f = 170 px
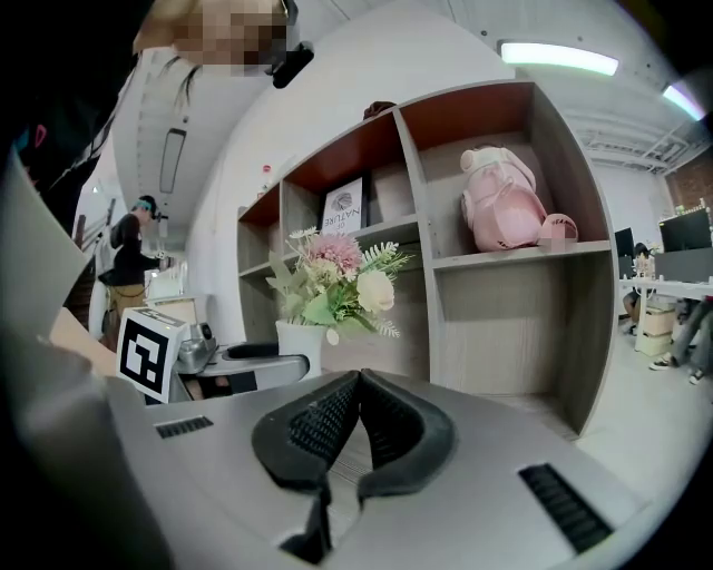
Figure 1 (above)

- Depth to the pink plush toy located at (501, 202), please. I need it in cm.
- Approx. 15.1 cm
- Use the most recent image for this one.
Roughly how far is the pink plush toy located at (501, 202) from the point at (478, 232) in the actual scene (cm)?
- Approx. 5.7 cm
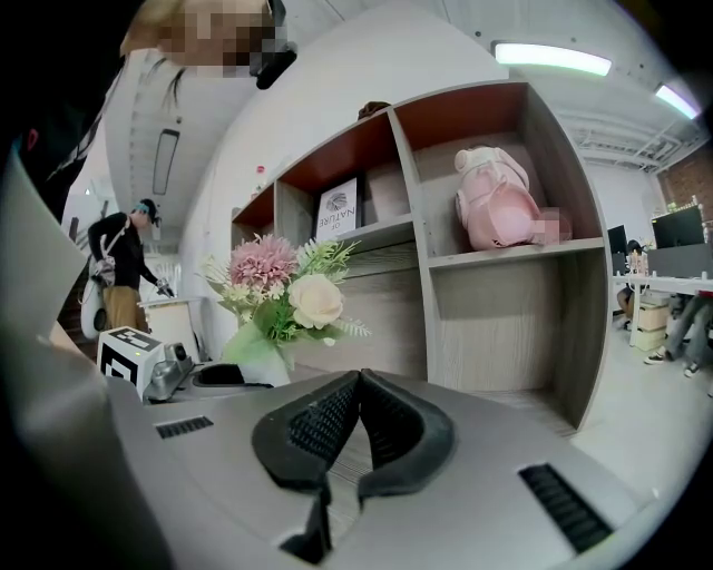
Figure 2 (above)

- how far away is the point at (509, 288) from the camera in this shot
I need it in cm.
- Approx. 24.9 cm
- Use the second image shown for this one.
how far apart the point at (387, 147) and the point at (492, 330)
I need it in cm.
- Approx. 43.4 cm
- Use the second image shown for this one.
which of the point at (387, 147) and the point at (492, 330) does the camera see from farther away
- The point at (387, 147)
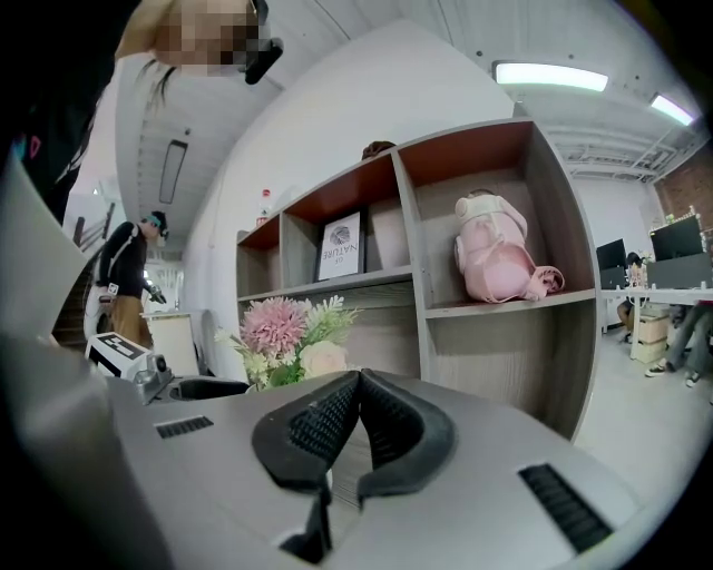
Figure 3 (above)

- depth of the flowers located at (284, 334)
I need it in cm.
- Approx. 14.2 cm
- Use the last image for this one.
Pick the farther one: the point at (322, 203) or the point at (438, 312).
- The point at (322, 203)
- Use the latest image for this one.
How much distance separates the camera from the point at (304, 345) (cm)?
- Approx. 15.0 cm
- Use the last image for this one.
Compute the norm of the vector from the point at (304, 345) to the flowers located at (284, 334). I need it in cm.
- Approx. 2.2 cm
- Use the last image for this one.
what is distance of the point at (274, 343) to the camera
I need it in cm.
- Approx. 13.6 cm
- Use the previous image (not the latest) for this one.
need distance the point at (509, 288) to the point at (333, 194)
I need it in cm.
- Approx. 45.9 cm
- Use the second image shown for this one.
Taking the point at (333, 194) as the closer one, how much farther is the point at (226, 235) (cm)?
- Approx. 43.1 cm
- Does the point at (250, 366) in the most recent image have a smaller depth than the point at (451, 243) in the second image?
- Yes
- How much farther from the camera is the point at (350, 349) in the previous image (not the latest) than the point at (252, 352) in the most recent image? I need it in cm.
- 29.9 cm
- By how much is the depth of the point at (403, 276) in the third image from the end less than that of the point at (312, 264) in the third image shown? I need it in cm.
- 12.6 cm
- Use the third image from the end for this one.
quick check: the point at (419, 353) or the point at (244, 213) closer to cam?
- The point at (419, 353)
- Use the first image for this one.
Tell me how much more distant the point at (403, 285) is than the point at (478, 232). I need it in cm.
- Approx. 15.4 cm
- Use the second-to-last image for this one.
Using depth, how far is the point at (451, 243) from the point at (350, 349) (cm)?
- Approx. 35.2 cm
